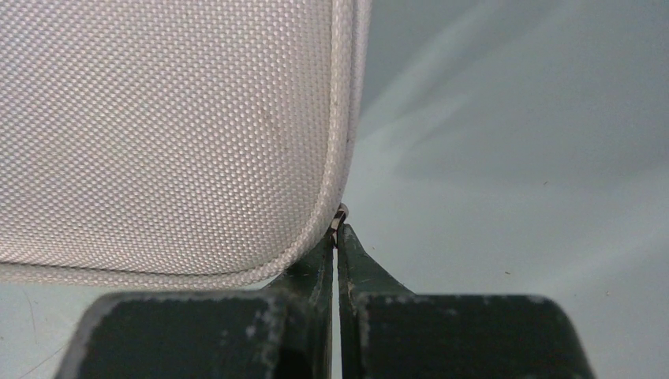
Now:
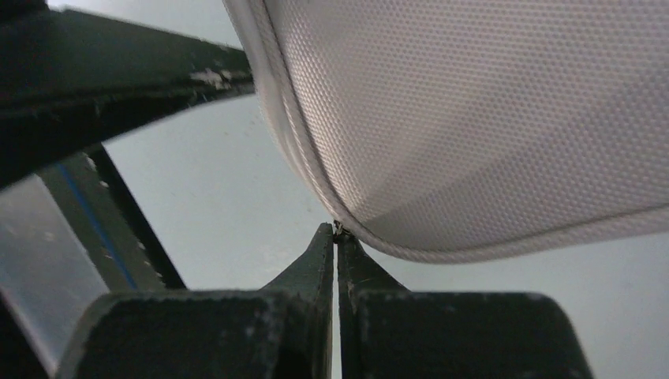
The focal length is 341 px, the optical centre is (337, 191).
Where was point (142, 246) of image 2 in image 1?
out of view
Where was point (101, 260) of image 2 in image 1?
out of view
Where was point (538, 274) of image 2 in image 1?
hidden
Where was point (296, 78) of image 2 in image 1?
out of view
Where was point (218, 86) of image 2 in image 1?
moved
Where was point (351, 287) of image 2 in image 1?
on the gripper
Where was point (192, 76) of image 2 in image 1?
moved
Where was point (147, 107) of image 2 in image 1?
moved
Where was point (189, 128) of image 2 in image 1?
out of view
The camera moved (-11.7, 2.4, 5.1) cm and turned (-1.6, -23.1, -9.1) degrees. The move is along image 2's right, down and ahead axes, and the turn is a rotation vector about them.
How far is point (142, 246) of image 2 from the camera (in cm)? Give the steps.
In image 1: out of view, so can't triangulate
Depth ≈ 36.8 cm
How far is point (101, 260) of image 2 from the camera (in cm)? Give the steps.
In image 1: out of view, so can't triangulate
Depth ≈ 41.8 cm
